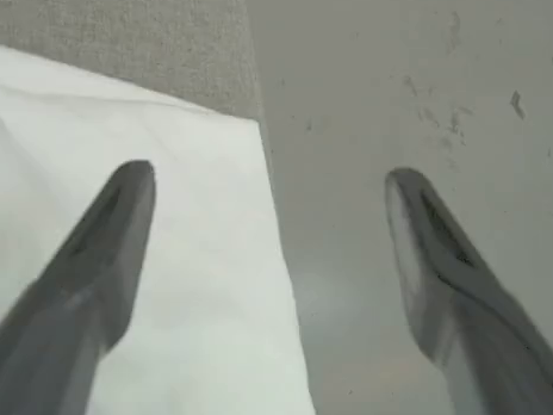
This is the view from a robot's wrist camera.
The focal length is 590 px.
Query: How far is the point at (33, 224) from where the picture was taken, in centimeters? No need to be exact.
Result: It's about 18 centimeters away.
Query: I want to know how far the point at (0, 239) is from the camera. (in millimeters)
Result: The point at (0, 239) sits about 171 millimeters away.
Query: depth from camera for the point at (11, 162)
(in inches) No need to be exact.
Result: Estimated at 7 inches.
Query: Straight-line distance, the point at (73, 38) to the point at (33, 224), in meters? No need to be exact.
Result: My estimate is 0.07 meters.
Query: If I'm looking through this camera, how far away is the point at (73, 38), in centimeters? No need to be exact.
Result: The depth is 20 centimeters.
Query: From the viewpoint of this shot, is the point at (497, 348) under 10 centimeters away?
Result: yes
